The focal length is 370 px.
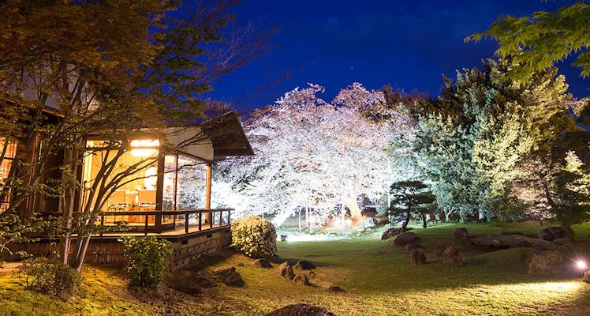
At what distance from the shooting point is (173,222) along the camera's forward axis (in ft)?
33.4

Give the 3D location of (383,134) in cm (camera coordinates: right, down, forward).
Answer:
(517, -135, 2166)

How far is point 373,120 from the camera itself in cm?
2412

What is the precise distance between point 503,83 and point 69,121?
69.0 feet

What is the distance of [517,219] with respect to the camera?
1744 cm

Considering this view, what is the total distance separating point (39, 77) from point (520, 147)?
61.6 ft

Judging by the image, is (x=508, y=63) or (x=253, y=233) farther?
(x=508, y=63)

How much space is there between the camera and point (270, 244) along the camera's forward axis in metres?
11.1

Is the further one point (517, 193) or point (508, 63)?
point (508, 63)

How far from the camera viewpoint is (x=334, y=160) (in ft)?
66.3

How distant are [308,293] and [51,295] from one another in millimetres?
4439

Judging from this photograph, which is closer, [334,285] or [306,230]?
[334,285]

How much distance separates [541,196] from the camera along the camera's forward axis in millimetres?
13953

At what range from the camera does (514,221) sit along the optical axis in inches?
701

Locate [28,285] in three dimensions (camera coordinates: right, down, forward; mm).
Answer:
(-3369, 1612, 4707)

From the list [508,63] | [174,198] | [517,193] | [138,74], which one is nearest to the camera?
[138,74]

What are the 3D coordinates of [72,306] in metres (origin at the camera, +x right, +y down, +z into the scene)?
(-2.74, 1.83, 4.58)

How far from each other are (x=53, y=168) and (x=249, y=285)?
15.3ft

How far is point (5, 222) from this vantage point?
13.9ft

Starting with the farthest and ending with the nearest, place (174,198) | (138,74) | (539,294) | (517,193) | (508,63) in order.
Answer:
1. (508,63)
2. (517,193)
3. (174,198)
4. (539,294)
5. (138,74)

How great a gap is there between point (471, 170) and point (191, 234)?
15.0 metres

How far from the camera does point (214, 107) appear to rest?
307 inches

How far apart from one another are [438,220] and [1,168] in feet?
65.8
